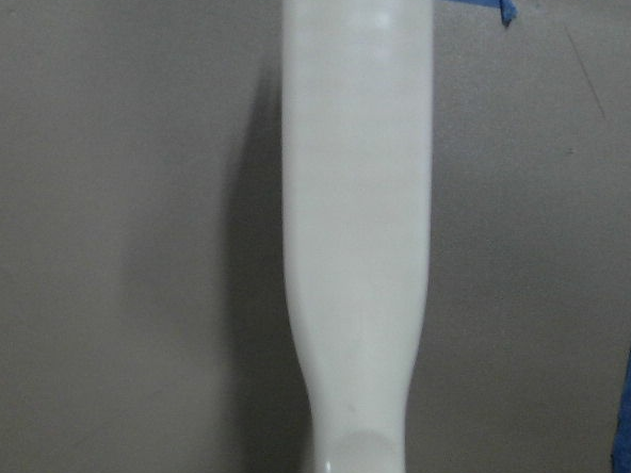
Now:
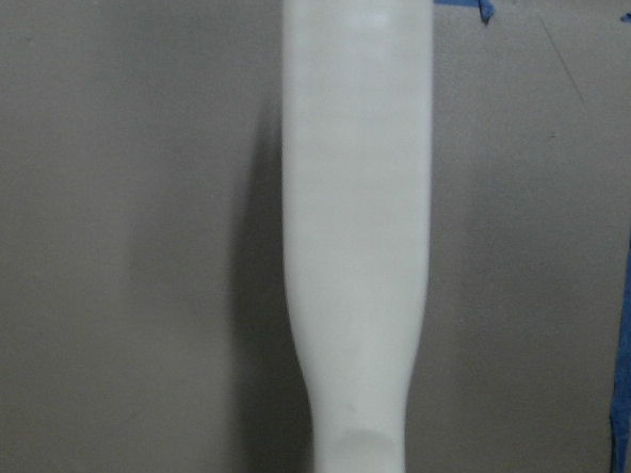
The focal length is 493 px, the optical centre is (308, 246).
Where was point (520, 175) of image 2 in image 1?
[533, 191]
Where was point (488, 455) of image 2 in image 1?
out of view
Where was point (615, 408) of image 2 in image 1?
[617, 446]
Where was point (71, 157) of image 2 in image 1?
[50, 141]
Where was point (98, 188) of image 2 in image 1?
[77, 176]
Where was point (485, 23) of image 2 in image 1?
[505, 26]
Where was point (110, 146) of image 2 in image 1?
[93, 132]
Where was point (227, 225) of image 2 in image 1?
[215, 226]
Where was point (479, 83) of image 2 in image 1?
[495, 90]
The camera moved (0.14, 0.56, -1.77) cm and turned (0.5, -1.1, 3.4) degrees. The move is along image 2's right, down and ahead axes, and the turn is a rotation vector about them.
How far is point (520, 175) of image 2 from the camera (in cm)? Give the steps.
Same point in image 1: (533, 191)
Lens distortion: small
With the camera's turn undone = (533, 191) rotated by (-0.5, 1.1, -3.4) degrees = (541, 181)
Parallax in x = 541 - 520 = 21 px
Pixels from centre = 541 - 308 = 233 px
Depth = (focal length · move right - pixels from centre · move ahead) / parallax = (493 · 0.14 - 233 · (-1.77)) / 21 = (69.02 - (-412.41)) / 21 = 481.43 / 21 = 22.9 cm
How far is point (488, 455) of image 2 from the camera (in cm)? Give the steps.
Same point in image 1: out of view, so can't triangulate
Depth ≈ 23.5 cm
